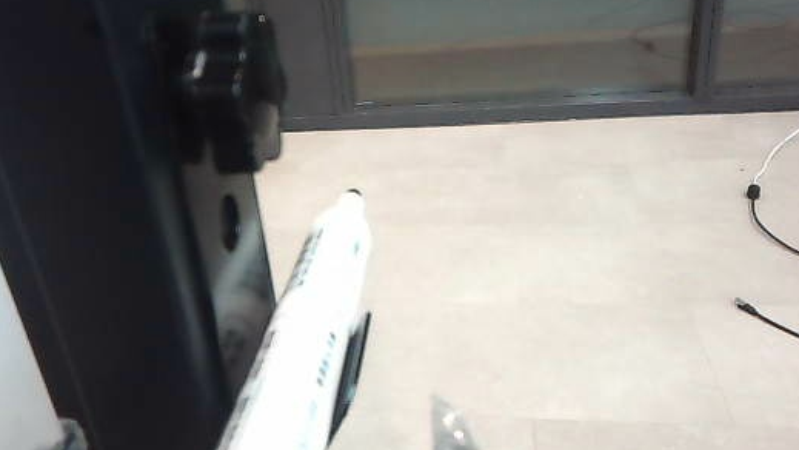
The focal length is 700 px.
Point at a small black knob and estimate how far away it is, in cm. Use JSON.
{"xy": [233, 77], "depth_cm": 9.0}
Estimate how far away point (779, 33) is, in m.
1.91
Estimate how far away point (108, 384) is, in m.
0.10
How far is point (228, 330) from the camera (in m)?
0.11
